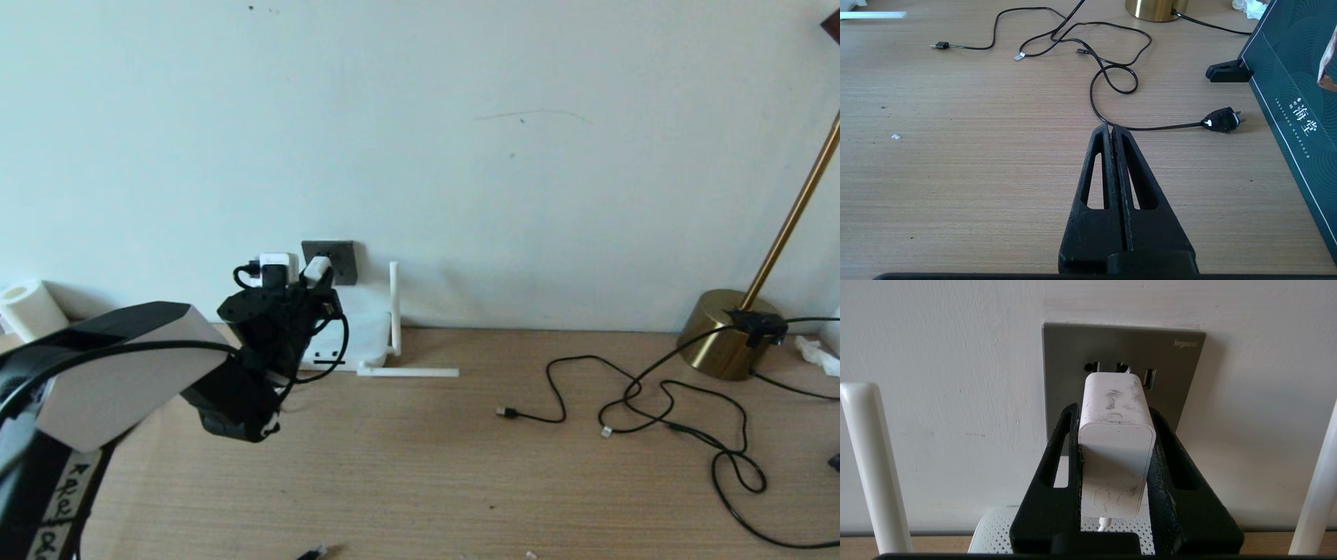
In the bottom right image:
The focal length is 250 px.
Q: Compute the norm of the vector from the point at x=1018, y=437 to the small white cube-shaped adapter located at x=1116, y=451.
A: 10.1 cm
Q: Estimate the distance from the camera to the dark grey wall socket located at x=1073, y=353.
A: 13.9 cm
Q: Tell me the distance from the viewpoint to the point at x=875, y=489.
A: 12.0 cm
Q: What depth would a depth sensor at the camera report for the point at x=1049, y=529?
A: 6.5 cm
Q: Looking at this photo, is the small white cube-shaped adapter located at x=1116, y=451 or the point at x=1018, y=437 farther from where the picture was taken?
A: The point at x=1018, y=437
Q: Hey, which is nearer the camera, the point at x=1225, y=338 or the point at x=1271, y=443?
A: The point at x=1225, y=338
Q: Say whether the point at x=861, y=301 sits closer to the lens than the point at x=1090, y=407 does. Answer yes or no.
A: No
